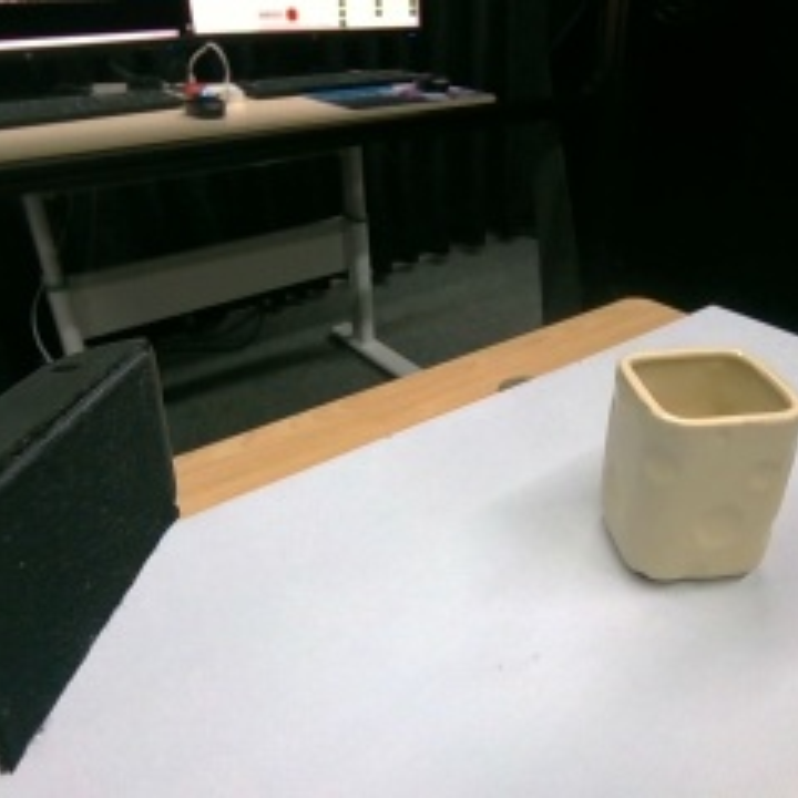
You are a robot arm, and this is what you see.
Q: Width of the cup please. A rough figure will do. Reply in plain English.
A: A grasp on the cup requires a jaw opening of about 92 millimetres.
Q: what length is the cup
A rough figure will do. Reply in plain English.
A: The longest visible dimension of the cup is 129 millimetres.
